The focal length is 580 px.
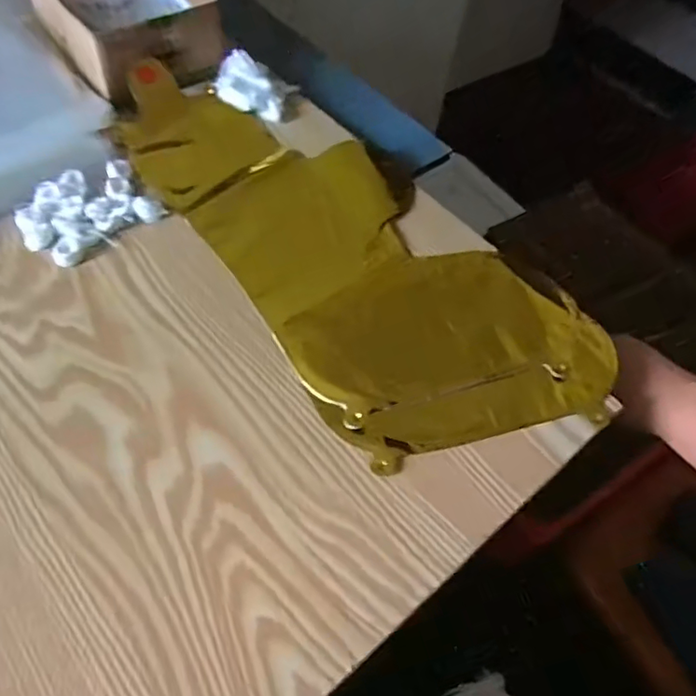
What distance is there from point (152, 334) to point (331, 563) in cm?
20.7

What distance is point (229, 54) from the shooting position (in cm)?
57.4

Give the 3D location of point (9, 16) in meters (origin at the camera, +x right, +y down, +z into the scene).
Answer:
(-0.353, -0.346, 0.609)

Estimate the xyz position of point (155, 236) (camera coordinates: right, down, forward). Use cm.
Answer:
(-15.6, -9.0, 47.2)

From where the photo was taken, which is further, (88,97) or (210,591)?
(88,97)

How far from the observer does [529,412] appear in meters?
0.402

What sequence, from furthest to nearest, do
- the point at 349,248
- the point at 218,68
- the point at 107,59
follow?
the point at 218,68, the point at 107,59, the point at 349,248

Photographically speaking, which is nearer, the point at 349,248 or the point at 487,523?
the point at 487,523

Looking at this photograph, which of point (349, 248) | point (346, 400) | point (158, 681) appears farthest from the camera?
point (349, 248)

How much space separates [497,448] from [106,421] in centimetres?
25.8

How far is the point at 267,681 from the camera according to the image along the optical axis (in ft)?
1.005

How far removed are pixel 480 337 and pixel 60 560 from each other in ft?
1.009

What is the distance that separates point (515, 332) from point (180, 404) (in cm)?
24.6

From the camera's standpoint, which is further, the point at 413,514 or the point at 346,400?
the point at 346,400

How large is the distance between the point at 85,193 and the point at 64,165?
0.192 ft

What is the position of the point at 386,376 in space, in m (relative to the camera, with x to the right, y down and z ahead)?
(0.027, 0.020, 0.407)

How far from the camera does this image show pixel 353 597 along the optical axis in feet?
1.084

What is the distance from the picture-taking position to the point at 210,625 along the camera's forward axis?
1.046 ft

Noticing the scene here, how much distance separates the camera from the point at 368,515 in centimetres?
35.6

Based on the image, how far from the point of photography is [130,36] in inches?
20.59

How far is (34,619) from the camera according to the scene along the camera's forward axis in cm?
31.7

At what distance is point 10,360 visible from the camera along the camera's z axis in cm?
40.4

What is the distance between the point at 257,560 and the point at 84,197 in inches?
12.83
